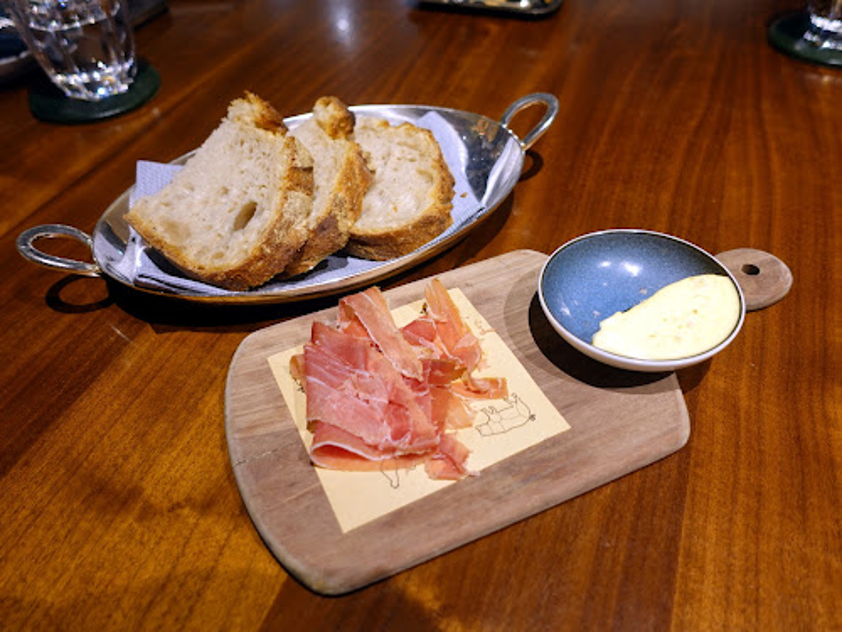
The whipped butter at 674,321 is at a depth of 336 mm.
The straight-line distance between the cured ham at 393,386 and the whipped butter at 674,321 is 128 mm.
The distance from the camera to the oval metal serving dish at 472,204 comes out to 416 mm.
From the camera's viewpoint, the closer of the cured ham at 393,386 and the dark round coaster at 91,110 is the cured ham.
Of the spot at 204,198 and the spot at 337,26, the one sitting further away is the spot at 337,26.
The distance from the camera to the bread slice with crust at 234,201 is 397 mm.
